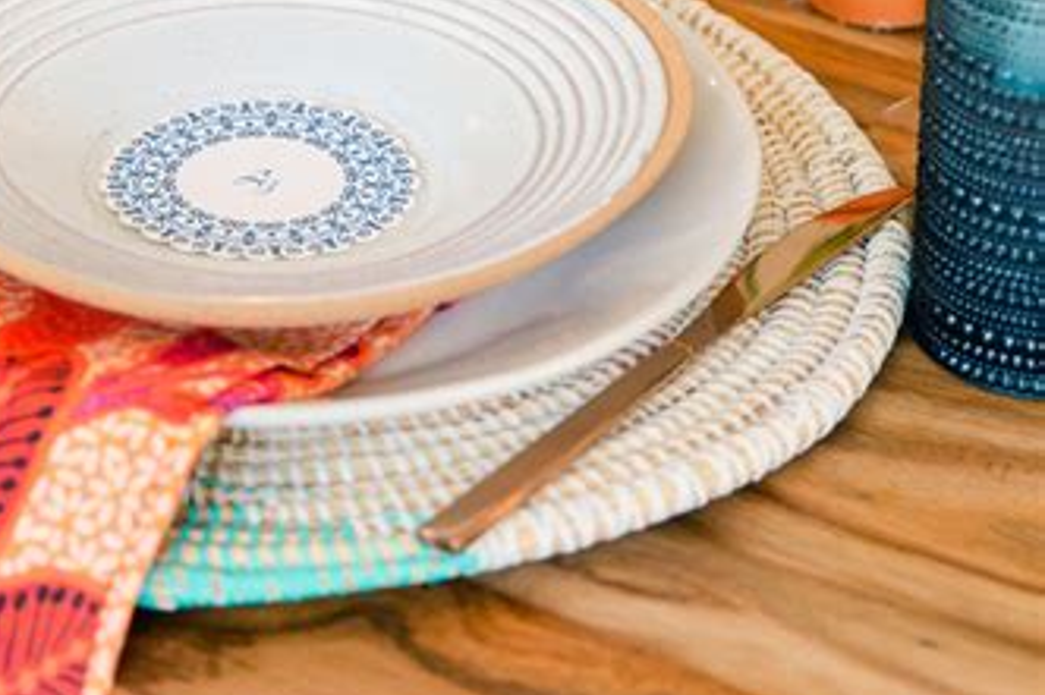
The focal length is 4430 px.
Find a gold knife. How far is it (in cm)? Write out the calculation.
Position in the image: (659, 366)
Edge pixels: (426, 542), (904, 190)
Size in the image = sqrt((904 - 426)^2 + (542 - 190)^2) = 594 px
True size ≈ 16.2 cm
Depth = focal length * true size / size in the image = 4430 * 16.2 / 594 = 120.8 cm
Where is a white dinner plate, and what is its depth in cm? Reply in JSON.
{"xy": [470, 328], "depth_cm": 122.7}
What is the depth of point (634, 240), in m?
1.25
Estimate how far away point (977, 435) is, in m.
1.21
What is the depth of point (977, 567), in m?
1.16
